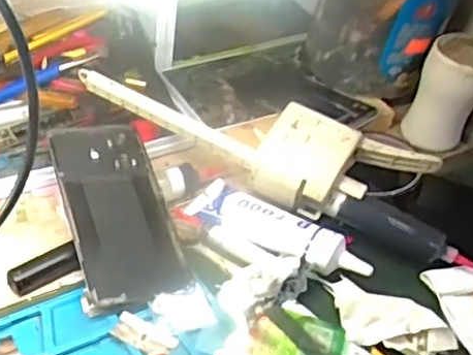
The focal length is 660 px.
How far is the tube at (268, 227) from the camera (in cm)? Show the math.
Edge pixels: (198, 194), (372, 274)
Physical span ≈ 13.6 cm
Span in the image = sqrt((372 - 198)^2 + (274 - 194)^2) = 192 px
Depth = focal length * physical span / span in the image = 660 * 13.6 / 192 = 46.8 cm
